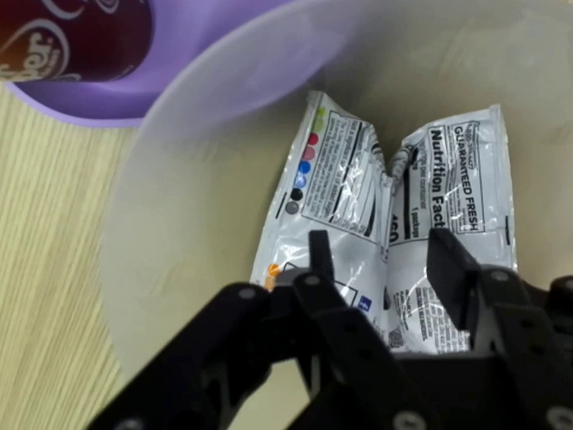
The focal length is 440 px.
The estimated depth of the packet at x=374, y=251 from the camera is 18.6 cm.
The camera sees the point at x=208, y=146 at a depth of 17.5 cm.
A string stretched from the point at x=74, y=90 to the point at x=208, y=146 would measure 9.8 cm.
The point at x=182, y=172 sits 16.9 cm from the camera.
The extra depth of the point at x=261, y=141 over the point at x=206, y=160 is 2.9 cm.
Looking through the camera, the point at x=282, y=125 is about 20.3 cm away.
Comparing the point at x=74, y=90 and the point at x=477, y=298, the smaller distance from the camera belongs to the point at x=477, y=298.
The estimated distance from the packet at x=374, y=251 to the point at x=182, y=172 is 8.6 cm.
